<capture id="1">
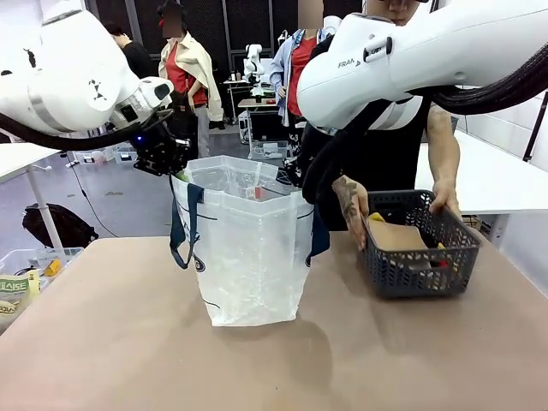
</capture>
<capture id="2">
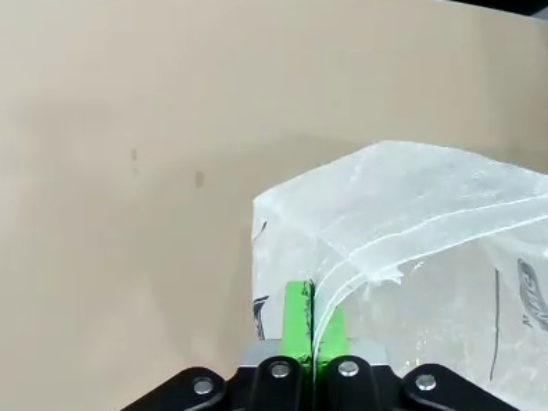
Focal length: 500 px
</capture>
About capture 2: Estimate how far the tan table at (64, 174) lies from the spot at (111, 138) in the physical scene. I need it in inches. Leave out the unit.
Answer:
2.0
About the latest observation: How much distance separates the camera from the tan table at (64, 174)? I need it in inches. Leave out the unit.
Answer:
15.5
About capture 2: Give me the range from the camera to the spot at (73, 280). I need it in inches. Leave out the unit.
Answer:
15.5
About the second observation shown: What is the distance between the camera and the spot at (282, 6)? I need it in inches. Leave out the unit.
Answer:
17.1
